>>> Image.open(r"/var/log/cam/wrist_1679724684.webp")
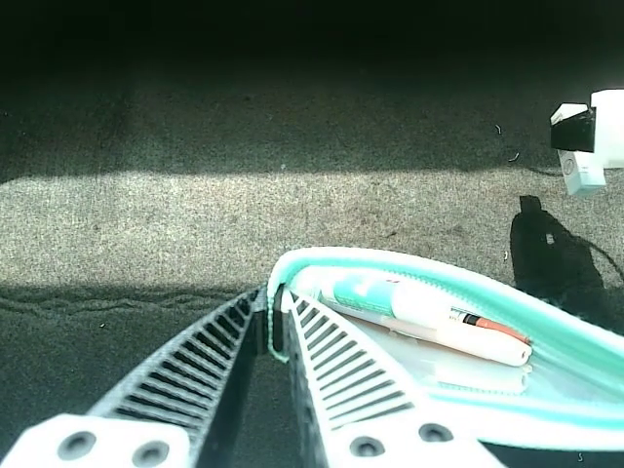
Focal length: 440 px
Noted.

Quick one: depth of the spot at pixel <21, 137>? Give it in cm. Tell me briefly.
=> About 33.0cm from the camera.
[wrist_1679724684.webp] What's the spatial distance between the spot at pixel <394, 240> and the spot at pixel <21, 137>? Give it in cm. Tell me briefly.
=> About 28.6cm.
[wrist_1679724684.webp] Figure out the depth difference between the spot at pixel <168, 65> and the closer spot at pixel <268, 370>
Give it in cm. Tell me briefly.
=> Roughly 4.9cm farther from the camera.
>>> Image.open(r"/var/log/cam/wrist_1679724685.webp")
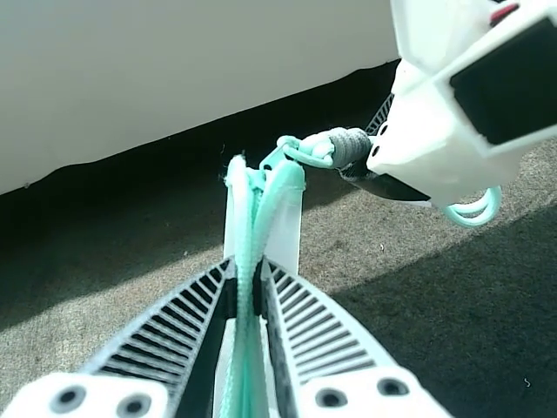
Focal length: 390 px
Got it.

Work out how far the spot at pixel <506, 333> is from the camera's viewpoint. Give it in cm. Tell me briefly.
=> Maybe 31.1cm.
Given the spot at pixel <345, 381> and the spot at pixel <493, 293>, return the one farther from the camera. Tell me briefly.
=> The spot at pixel <493, 293>, by depth.
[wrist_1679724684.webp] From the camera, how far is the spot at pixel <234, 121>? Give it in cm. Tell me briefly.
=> 33.0cm.
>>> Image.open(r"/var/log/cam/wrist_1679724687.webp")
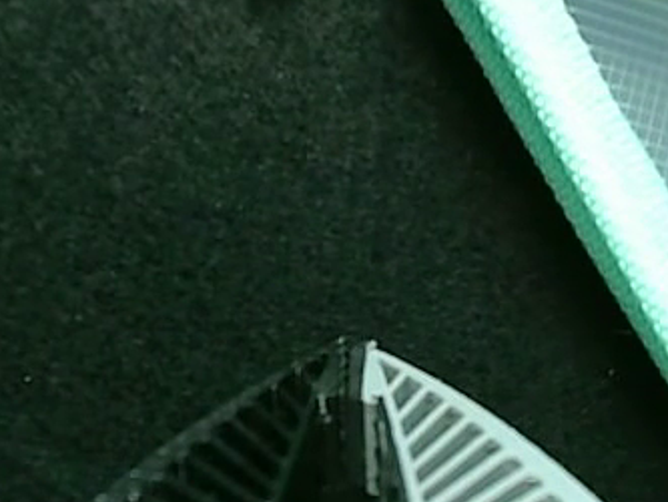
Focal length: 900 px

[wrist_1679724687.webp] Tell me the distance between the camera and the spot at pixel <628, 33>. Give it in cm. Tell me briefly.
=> Roughly 14.7cm from the viewpoint.
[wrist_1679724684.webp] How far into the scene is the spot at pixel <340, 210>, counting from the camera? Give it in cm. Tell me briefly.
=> Estimated at 31.4cm.
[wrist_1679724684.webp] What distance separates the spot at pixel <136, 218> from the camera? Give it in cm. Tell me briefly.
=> Its depth is about 31.6cm.
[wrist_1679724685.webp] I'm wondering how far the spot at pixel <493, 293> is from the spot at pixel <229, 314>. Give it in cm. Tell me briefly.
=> That's roughly 29.1cm.
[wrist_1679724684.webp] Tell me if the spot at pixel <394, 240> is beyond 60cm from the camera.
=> no
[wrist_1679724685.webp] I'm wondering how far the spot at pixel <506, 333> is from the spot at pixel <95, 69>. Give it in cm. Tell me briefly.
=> 41.8cm
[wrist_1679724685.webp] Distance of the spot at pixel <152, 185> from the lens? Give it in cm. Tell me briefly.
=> 52.9cm.
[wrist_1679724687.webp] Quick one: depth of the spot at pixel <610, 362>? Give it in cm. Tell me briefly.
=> I'd say 14.6cm.
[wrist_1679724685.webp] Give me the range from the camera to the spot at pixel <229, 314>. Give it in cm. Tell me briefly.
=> That's 12.5cm.
